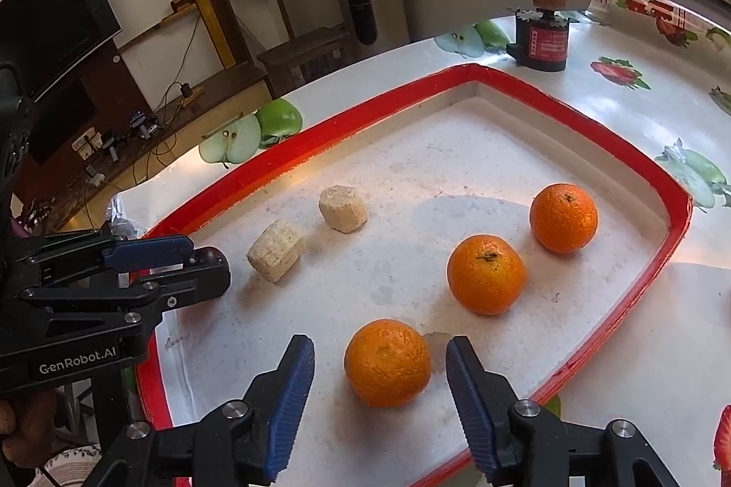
**To drag the orange near [487, 275] toward the middle of the image, which side of it do you hold, right or left?**
left

**If this photo were printed on thin paper and viewed through the back against a light, would the pale chunk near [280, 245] appear to the right or left of the orange near [487, 275]?**
right

